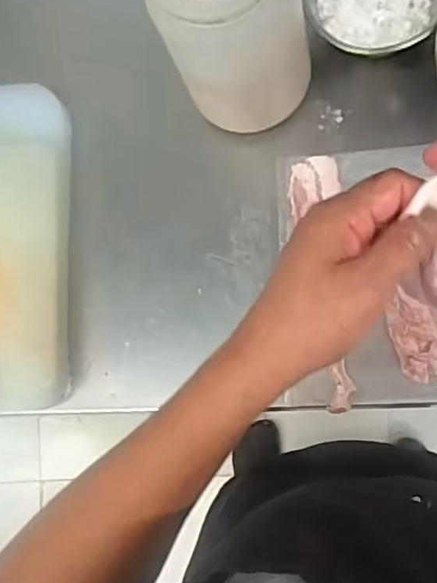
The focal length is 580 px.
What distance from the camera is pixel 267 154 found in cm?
63.4

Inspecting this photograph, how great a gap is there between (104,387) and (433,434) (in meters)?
0.971

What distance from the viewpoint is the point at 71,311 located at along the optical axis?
642 mm

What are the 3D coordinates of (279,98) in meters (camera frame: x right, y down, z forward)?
(0.063, -0.182, 0.606)

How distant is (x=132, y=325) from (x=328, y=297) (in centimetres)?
35.8

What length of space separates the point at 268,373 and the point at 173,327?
0.311 metres

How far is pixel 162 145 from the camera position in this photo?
2.181ft

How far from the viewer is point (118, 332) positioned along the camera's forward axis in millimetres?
631

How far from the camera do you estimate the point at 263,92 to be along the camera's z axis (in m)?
0.584

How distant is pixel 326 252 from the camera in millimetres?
315

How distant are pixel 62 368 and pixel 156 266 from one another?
0.145 meters

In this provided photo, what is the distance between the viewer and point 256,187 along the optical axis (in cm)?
63.1

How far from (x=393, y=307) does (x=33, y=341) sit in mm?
366

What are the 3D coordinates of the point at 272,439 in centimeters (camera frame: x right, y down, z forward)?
(12.5, 34.3, 130.7)

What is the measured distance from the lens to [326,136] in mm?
622

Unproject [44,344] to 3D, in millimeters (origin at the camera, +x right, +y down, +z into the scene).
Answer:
(-176, 59, 624)

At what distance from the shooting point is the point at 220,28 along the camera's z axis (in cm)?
50.6

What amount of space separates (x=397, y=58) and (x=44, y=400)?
514 mm
